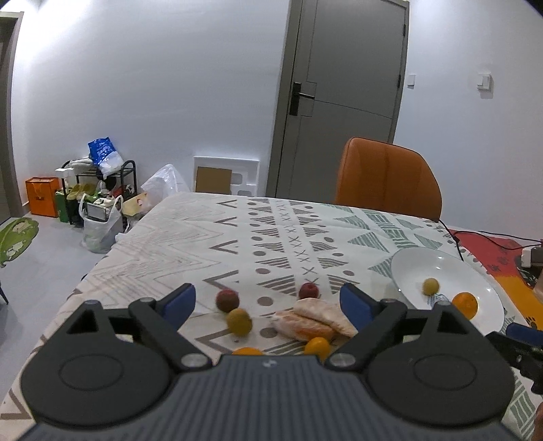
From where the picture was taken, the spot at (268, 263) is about 35.4 centimeters away.
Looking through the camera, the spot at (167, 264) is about 32.4 centimeters away.
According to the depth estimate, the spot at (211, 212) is 49.0 centimeters from the camera.
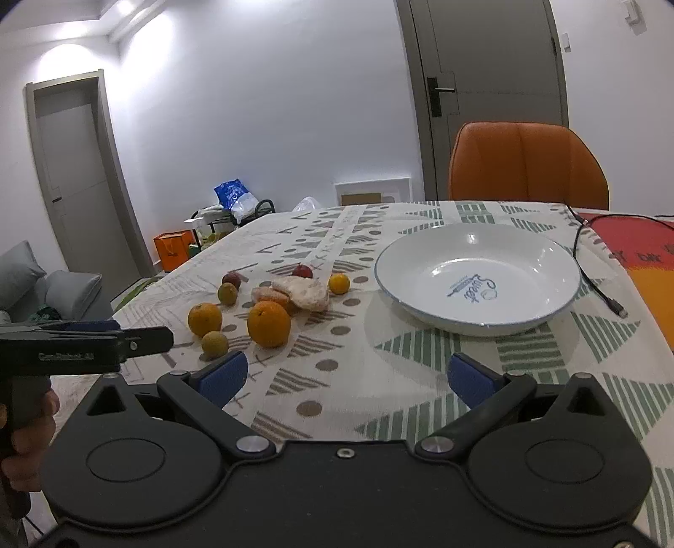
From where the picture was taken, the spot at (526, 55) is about 119.9 centimeters away.
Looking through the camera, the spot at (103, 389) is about 6.6 centimeters away.
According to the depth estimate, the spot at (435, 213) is 53.4 centimeters from the camera.
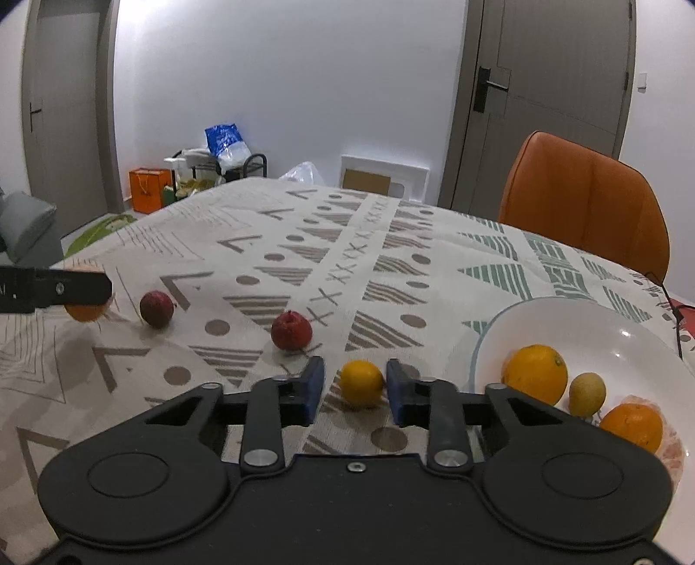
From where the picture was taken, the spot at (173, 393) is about 15.9 centimeters away.
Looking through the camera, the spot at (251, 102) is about 163.6 centimeters away.
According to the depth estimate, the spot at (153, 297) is 19.5 centimeters from the camera.
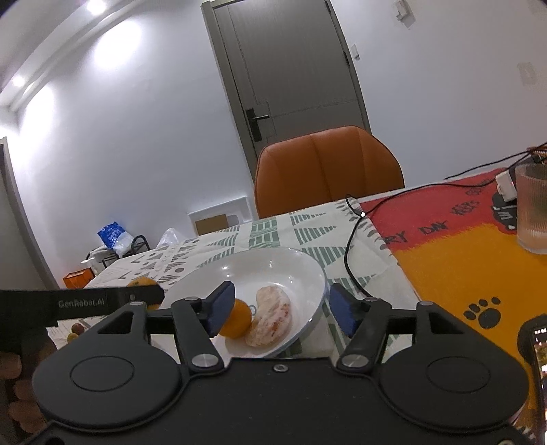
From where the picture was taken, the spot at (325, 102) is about 161.3 centimeters away.
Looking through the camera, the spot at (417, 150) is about 112.2 centimeters away.
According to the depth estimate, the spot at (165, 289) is 39.4 centimeters from the camera.
